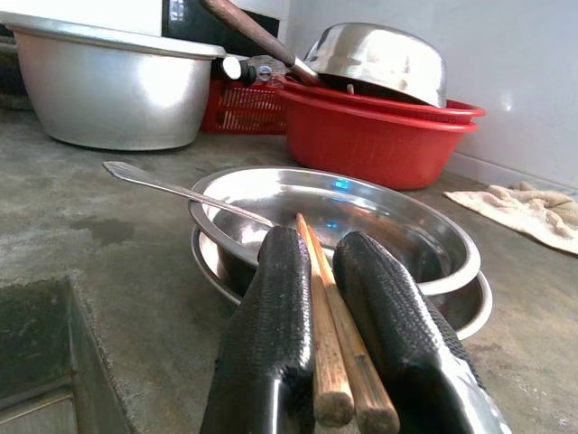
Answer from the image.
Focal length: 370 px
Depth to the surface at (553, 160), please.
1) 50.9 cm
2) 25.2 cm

1

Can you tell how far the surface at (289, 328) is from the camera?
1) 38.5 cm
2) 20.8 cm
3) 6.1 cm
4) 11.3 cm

3

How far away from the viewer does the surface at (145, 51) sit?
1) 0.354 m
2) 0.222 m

1

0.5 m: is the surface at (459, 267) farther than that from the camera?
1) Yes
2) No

2

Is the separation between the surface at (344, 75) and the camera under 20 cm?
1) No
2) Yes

1

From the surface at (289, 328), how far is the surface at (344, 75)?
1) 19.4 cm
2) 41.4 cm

2

